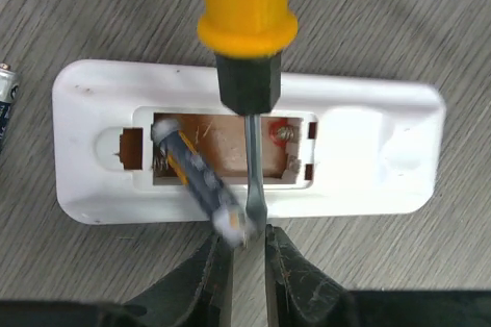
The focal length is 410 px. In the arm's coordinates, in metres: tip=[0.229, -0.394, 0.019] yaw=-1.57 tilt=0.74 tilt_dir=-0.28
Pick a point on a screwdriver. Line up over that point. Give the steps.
Screwdriver: pixel (248, 24)
Going straight down, the gripper lands at: (243, 228)
Gap right in the image: about -0.017 m
Gap up in the image: about 0.058 m
Image right, in the arm's axes = (cos(yaw), sin(yaw)) = (cos(-1.57), sin(-1.57)) = (0.001, -1.000)
Image up, in the arm's axes = (-sin(yaw), cos(yaw)) = (1.000, 0.001)
Move = gap right * image right + gap up * image up = -0.017 * (0.001, -1.000) + 0.058 * (1.000, 0.001) = (0.058, 0.017) m
Goal = tip + move = (0.229, -0.394) + (0.058, 0.017) = (0.287, -0.377) m
Distance to move = sqrt(0.058^2 + 0.017^2) = 0.060 m
Already lined up (within 0.02 m)? 0.060 >= 0.02, so no
